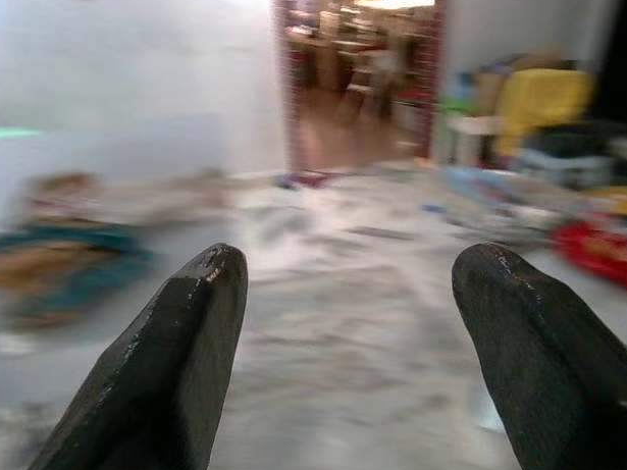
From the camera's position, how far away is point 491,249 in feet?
0.304

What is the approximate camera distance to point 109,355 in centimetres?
6.2

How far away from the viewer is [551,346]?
0.063 meters

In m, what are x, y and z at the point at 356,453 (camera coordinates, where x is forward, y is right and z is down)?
(0.935, 0.097, 0.493)

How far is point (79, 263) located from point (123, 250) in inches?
1.44

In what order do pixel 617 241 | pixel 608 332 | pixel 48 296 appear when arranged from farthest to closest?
1. pixel 617 241
2. pixel 48 296
3. pixel 608 332

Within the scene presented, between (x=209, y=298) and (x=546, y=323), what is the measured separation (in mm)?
56

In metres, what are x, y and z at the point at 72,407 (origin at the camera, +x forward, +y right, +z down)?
(0.061, -0.035, 0.025)

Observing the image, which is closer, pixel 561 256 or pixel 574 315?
pixel 574 315

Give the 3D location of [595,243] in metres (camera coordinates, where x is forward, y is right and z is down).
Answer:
(0.785, 0.539, 0.016)

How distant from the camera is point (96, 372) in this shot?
2.41 inches

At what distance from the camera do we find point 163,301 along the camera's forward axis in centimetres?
6.9

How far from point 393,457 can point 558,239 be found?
1.928 ft

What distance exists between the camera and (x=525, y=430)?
70mm

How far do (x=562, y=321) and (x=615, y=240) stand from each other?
0.880m

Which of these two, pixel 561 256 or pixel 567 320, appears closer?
pixel 567 320

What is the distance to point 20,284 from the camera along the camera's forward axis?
315 millimetres

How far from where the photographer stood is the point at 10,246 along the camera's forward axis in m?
0.338

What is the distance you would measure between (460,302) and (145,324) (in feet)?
0.240

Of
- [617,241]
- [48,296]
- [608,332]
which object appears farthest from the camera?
[617,241]

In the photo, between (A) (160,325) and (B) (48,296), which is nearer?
(A) (160,325)

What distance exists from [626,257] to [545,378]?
86.4 centimetres

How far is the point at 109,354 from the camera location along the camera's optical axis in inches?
2.45
